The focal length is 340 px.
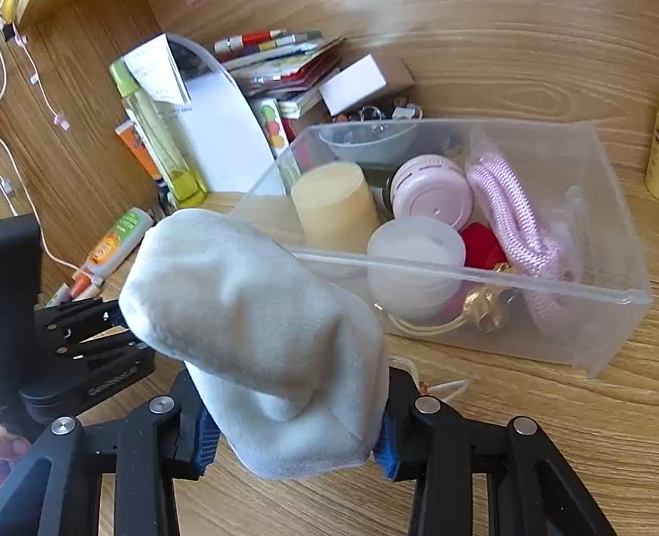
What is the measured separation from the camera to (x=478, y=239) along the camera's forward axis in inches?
8.78

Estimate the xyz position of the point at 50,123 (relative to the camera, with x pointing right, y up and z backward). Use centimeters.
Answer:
(-34.7, 18.4, -28.8)

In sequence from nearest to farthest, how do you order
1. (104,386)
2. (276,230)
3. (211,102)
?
(104,386) < (276,230) < (211,102)

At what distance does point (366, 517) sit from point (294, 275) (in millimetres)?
144

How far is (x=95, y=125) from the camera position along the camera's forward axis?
344 millimetres

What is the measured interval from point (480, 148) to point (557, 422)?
0.550 feet

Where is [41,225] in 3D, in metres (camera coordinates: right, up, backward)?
(-0.365, 0.052, -0.312)

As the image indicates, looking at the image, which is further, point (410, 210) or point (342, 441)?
point (410, 210)

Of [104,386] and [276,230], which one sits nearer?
[104,386]

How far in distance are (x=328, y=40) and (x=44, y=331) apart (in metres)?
0.357

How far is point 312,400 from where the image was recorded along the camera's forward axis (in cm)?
7.3

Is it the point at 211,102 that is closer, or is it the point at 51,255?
the point at 211,102

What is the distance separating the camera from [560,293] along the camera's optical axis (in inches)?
4.65

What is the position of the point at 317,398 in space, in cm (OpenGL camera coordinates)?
(-0.2, -3.0, -7.3)

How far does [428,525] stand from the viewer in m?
0.045

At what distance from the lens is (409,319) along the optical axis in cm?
18.9

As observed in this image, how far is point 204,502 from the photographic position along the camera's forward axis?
0.158 metres

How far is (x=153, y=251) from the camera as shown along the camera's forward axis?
0.231ft

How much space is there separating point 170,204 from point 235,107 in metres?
0.196

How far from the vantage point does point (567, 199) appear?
0.750 feet

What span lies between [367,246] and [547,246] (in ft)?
0.374

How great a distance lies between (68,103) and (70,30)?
11.1 cm

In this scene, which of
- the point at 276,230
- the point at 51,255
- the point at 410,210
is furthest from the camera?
the point at 51,255
